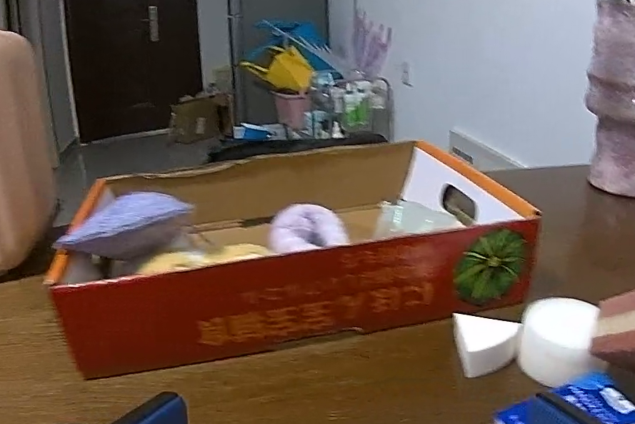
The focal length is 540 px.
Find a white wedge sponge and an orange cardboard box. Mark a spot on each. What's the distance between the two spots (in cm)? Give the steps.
White wedge sponge: pixel (480, 345), depth ≈ 31.4 cm
Orange cardboard box: pixel (291, 309), depth ≈ 33.5 cm
Offset in the image plane ≈ 11.7 cm
Depth offset = 33.5 − 31.4 = 2.1 cm
Straight-line distance = √(offset in the image plane² + depth offset²) = √(11.7² + 2.1²) = 11.9 cm
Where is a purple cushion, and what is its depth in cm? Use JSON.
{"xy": [126, 224], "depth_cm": 32.5}
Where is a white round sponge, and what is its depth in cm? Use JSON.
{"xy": [558, 342], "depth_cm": 29.6}
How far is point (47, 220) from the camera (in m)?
0.493
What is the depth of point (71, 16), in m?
3.779
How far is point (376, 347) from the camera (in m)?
0.349
